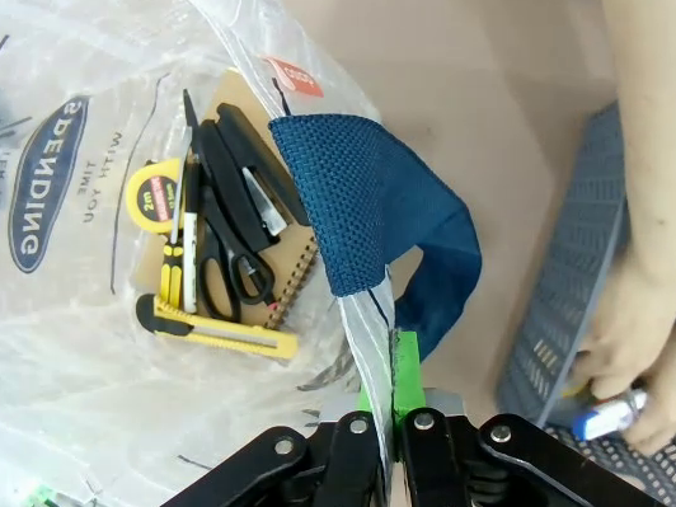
Prompt: The spot at (390, 103) — depth (millimetres)?
Response: 375 mm.

Prompt: Camera distance of the spot at (561, 12) (millimetres)?
Response: 356 mm.

Prompt: Say how far the spot at (524, 69) is from the spot at (388, 60). Answer in millimetres.
Response: 122 mm.

Prompt: 200 mm: is the spot at (513, 132) farther than that from the camera?
Response: Yes.

Prompt: Camera-to-spot at (524, 69) range (millimetres)?
Response: 364 mm.

Prompt: How far is the spot at (554, 225) away from the spot at (474, 162) (millimetres)?
Response: 91 mm.

